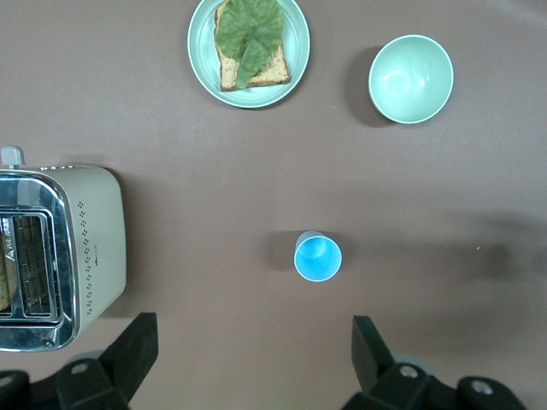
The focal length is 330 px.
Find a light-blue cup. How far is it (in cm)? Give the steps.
Pixel: (318, 255)
Edges: (294, 256), (341, 256)
Apparent size = 341 − 294 = 47 px
True size ≈ 8.5 cm
Depth = focal length × true size ÷ apparent size = 330 × 8.5 ÷ 47 = 59.7 cm
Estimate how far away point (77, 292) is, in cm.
44.9
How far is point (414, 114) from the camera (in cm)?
55.8
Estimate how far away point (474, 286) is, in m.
0.640
